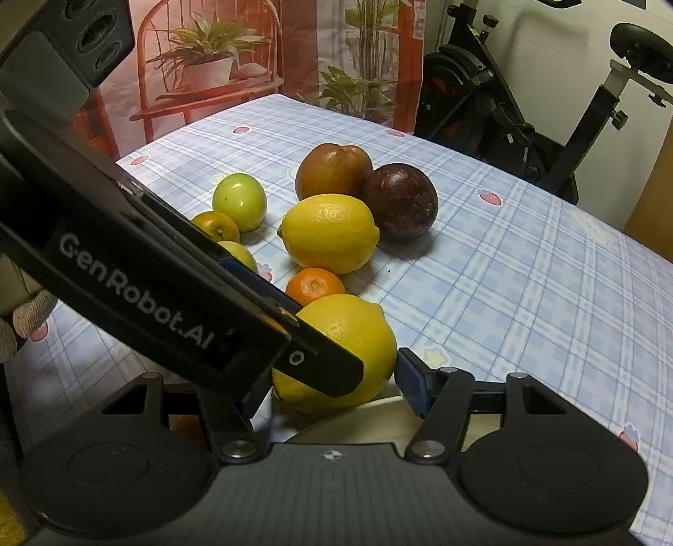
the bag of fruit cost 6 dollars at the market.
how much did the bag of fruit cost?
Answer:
6 dollars
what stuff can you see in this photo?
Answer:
gripper, fruit, plate, tablecloth, exercise bike, potted plant
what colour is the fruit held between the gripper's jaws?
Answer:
the fruit in the jaws is yellow.
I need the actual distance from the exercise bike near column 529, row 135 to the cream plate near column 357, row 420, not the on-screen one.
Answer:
around 842 millimetres
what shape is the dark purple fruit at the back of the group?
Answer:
round, like a ball
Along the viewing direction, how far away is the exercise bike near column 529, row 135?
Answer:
around 674 millimetres
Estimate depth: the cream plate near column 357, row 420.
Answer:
around 132 millimetres
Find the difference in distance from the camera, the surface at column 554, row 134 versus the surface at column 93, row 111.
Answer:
around 295 millimetres
